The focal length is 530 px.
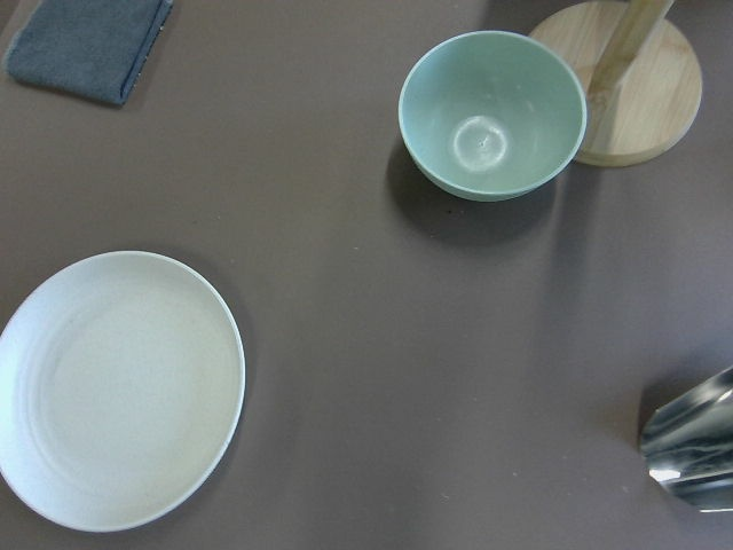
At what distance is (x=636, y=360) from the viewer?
386mm

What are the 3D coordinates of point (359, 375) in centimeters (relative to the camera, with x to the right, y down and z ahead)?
(-0.7, 7.7, 40.0)

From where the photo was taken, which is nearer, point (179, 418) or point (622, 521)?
point (622, 521)

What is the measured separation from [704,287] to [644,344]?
0.213 feet

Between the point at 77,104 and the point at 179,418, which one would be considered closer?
the point at 179,418

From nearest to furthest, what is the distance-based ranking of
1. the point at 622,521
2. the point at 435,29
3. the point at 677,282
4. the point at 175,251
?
the point at 622,521 < the point at 677,282 < the point at 175,251 < the point at 435,29

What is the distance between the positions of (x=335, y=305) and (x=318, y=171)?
0.115m

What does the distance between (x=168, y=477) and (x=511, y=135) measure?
14.49 inches

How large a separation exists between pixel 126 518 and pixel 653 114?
499 millimetres

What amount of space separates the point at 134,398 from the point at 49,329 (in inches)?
3.44

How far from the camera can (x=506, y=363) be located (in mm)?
393

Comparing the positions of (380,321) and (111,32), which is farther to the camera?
(111,32)

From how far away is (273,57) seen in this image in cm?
47.5

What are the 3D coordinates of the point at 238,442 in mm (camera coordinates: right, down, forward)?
(-97, 127, 397)

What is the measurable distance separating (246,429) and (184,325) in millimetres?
95

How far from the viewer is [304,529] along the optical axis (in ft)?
1.235

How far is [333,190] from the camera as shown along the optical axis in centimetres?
43.8

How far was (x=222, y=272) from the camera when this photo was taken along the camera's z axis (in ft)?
1.414

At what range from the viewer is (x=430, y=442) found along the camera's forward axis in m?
0.384

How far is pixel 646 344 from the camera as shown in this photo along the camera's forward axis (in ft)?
1.275

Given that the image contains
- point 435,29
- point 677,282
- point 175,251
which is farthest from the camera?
point 435,29

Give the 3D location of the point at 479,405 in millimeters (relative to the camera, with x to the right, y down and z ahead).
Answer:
(81, 96, 387)

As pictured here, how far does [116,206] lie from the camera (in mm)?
453
